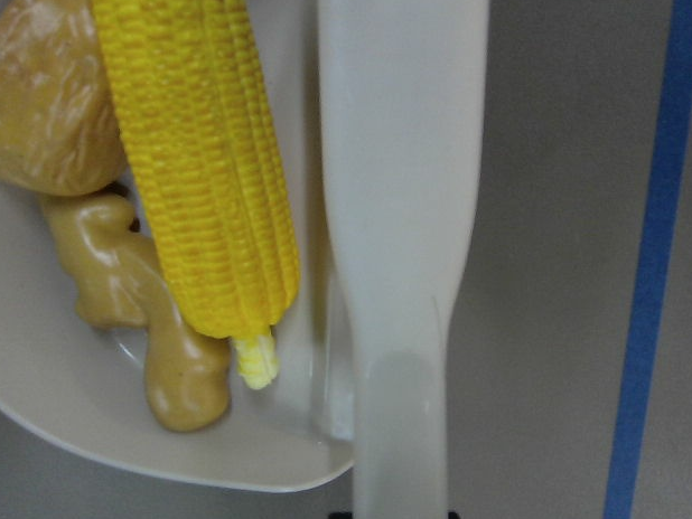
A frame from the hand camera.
1. Please tell me the depth of the spot at pixel 662,101 as seen from the camera.
(A) 11.0in
(B) 6.9in
B
2. Please estimate how far the spot at pixel 662,101 lies from the spot at pixel 598,26.
(A) 6.2in
(B) 13.3in
(C) 1.3in
(D) 2.8in
C
3. Say how far the spot at pixel 671,141 is from the spot at pixel 102,292.
(A) 30.6in
(B) 16.0in
(C) 8.3in
(D) 4.4in
C
4. Please tell me the depth of the spot at pixel 175,177 as seen from the camera.
(A) 2.5in
(B) 4.0in
(C) 6.4in
C
5. I want to know how far the spot at pixel 598,26 is from the camera.
(A) 20.5in
(B) 9.9in
(C) 6.9in
(D) 14.3in
C
6. In the actual world, the spot at pixel 503,93 is how far from the spot at pixel 175,177?
(A) 4.7in
(B) 8.7in
(C) 30.5in
(D) 16.3in
A
7. I'd like the distance from the camera to the spot at pixel 498,76.
(A) 12.5in
(B) 21.2in
(C) 7.4in
C
8. Estimate how far from the lens the spot at pixel 671,141 is.
(A) 7.0in
(B) 12.6in
A
